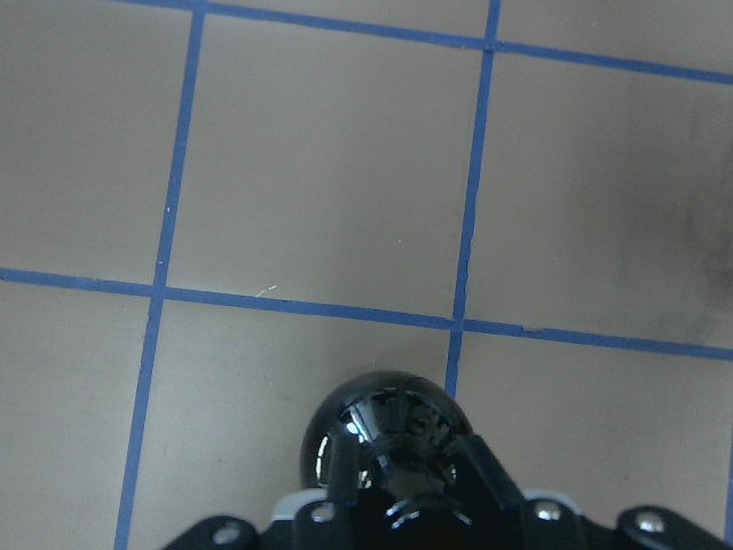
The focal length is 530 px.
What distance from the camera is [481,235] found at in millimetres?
440

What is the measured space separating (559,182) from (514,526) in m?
0.38

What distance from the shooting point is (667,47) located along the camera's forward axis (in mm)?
460

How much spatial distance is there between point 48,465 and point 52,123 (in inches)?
10.75

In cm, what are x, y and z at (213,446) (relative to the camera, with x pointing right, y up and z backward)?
(-12.5, -13.6, -41.8)

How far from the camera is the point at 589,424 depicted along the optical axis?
1.424 feet

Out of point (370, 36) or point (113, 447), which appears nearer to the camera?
point (113, 447)

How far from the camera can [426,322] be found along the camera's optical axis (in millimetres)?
433

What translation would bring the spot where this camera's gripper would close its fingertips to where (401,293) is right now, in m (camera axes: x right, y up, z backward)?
(0.013, 0.042, -0.273)

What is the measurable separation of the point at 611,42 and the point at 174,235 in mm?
404

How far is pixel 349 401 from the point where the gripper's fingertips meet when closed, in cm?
5.0

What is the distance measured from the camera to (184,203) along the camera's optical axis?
43.0 centimetres

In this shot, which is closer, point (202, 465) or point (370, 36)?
point (202, 465)

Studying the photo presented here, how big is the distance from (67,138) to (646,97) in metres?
0.49

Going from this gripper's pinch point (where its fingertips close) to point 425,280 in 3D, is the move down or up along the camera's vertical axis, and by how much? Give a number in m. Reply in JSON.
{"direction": "up", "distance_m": 0.054}

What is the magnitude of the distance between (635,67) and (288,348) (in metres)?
0.38

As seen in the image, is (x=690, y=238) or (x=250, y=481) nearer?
(x=250, y=481)

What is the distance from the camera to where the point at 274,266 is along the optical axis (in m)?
0.43

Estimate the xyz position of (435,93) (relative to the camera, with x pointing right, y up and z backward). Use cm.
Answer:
(5.4, 15.2, -44.7)

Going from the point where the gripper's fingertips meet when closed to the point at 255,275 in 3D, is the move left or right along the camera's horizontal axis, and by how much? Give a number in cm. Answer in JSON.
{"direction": "left", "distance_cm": 10.5}

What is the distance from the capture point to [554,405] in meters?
0.43

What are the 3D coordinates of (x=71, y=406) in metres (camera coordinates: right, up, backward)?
(-0.236, -0.104, -0.415)

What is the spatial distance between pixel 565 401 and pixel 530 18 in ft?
1.07

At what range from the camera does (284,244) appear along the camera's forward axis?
432 millimetres

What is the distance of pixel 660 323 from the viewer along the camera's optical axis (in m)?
0.44
